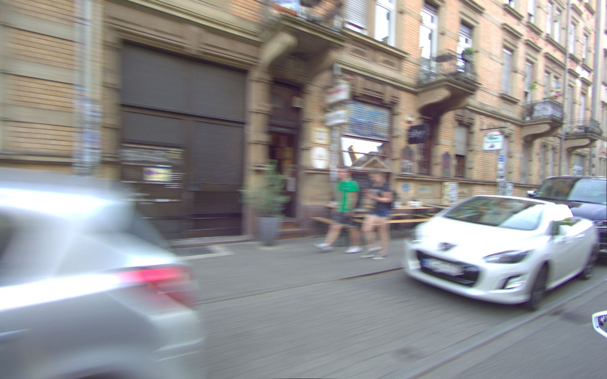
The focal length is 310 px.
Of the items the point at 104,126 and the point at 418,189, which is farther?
the point at 418,189

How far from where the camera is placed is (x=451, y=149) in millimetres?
11803

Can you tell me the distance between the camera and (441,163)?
36.7 feet

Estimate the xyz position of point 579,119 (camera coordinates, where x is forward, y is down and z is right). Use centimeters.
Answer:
(1992, -445, 1749)

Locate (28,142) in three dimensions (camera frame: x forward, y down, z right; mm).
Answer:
(4838, -736, -4317)

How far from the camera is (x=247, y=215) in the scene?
22.9 feet

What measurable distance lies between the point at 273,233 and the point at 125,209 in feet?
16.2

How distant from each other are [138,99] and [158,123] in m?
0.52

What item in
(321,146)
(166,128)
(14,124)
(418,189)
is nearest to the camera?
(14,124)

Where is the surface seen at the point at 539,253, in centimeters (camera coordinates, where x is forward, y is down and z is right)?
(404, 77, 303)

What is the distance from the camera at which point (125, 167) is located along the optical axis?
584cm

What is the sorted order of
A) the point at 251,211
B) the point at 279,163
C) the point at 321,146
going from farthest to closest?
the point at 279,163, the point at 321,146, the point at 251,211

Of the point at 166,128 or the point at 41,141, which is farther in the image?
the point at 166,128

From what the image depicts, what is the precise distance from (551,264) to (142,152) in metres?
6.96

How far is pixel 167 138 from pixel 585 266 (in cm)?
811

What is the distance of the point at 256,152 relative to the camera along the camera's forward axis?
7.07 meters

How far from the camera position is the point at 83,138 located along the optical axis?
5.26 metres

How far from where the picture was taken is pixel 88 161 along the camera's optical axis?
5.18m

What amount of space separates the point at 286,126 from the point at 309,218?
90.2 inches

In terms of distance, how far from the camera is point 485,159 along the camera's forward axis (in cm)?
1304

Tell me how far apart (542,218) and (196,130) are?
6255 millimetres

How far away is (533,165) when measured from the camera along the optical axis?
52.4 ft

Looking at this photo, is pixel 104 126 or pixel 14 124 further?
pixel 104 126
